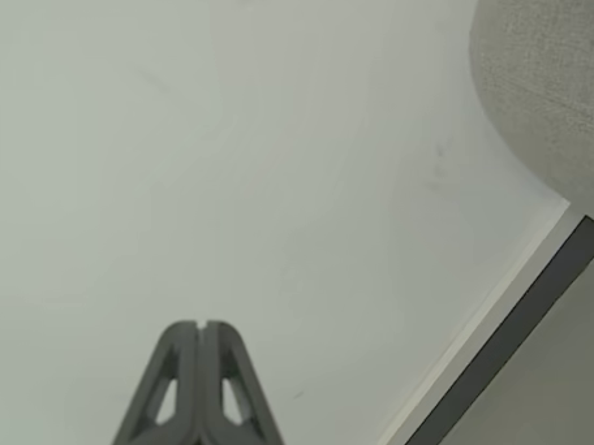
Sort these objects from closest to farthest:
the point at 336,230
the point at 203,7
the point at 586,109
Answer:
1. the point at 586,109
2. the point at 203,7
3. the point at 336,230

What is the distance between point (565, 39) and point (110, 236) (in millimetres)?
410

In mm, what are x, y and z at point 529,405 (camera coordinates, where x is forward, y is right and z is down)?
(685, 242, 194)

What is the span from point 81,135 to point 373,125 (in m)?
0.26

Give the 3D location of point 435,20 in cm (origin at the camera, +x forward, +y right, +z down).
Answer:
(57.4, 11.2, -16.8)

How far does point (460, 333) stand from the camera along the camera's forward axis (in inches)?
27.69

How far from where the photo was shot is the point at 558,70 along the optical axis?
13.29 inches

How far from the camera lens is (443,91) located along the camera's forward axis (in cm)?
60.0

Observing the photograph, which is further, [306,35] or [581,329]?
[581,329]

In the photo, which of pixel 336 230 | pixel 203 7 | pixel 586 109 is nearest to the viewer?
pixel 586 109

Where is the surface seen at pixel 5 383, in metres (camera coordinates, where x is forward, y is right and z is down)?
(0.623, -0.310, 0.169)

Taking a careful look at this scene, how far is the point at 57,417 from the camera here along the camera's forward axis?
649 millimetres

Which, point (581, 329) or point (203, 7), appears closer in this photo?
point (203, 7)

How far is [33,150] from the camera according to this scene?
1.789 ft

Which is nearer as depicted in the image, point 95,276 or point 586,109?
point 586,109

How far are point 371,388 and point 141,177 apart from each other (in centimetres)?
34.9

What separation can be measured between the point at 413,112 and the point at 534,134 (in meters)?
0.23

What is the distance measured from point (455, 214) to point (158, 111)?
0.30 metres

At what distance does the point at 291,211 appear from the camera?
614 mm

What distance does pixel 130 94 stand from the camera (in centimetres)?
54.5

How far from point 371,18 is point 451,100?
0.10 meters

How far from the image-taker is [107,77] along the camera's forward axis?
0.54 m

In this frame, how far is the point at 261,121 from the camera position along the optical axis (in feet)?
1.89
